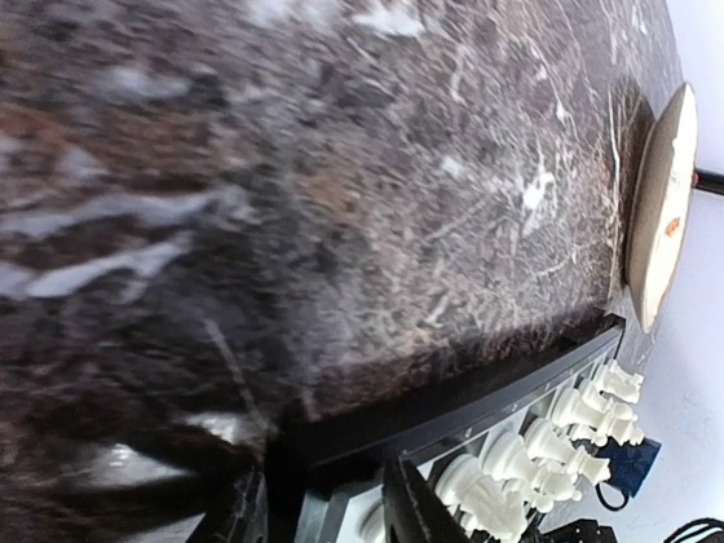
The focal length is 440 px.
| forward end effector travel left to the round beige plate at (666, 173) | 145 millimetres |
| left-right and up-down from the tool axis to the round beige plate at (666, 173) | right 208 millimetres, then up 43 millimetres |
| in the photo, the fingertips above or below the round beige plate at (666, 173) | below |
